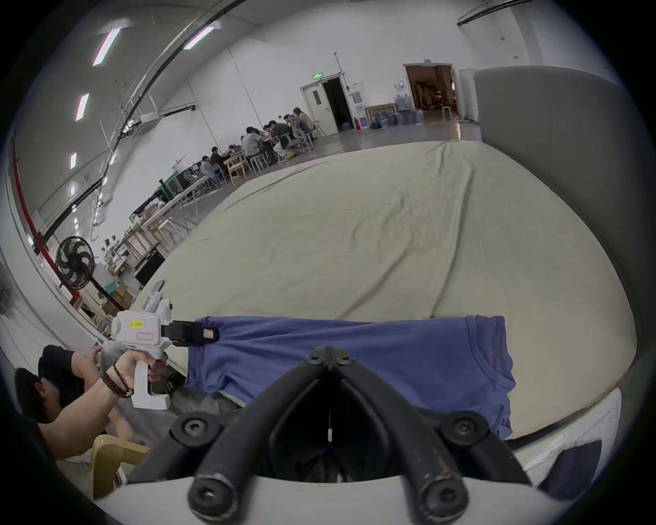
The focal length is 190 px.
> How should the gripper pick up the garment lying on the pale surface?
Pinch an edge gently and lift slowly.
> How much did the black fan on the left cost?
I can't tell its price from the photo.
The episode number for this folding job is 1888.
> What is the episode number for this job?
1888
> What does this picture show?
A wide fisheye view from a gripper shows a folded blue-purple garment on a bed-like surface with a pale cover, a person's hand holding a white handheld device at the left, and people seated at tables in a large white room behind.
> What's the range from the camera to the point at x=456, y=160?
27.6 inches.
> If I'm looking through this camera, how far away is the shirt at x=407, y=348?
9.7 inches.
